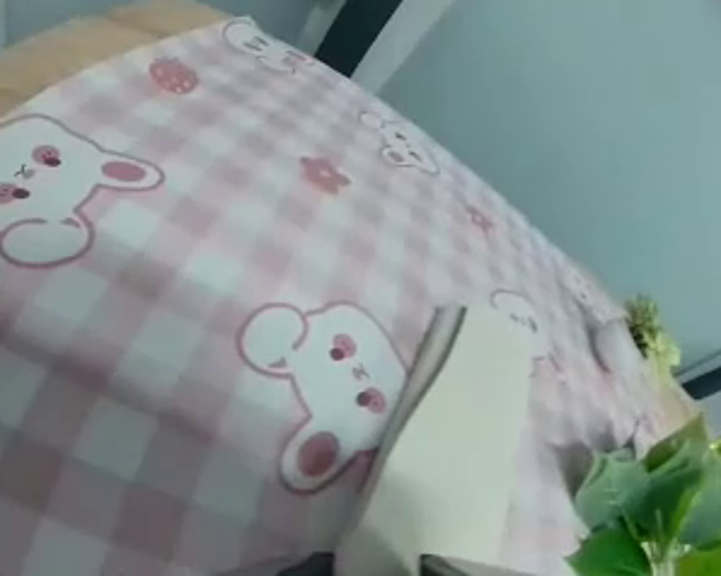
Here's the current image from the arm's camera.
Is the camera more than 30 cm away from the surface at (146, 158)? True or false?
Answer:
false
Is the surface at (301, 395) further back in the scene than the surface at (81, 344)? True or false?
Answer:
true
Is it the surface at (681, 310) or the surface at (511, 141) that's closer to the camera?
Answer:
the surface at (511, 141)
Quick one: how much further out is the surface at (598, 238) than the surface at (504, 107)? (Unit: cm)
Answer:
approximately 13.4 cm
Estimate the distance that separates the surface at (81, 344) and the surface at (146, 158). (Unit: cm)
Answer:
approximately 9.9 cm
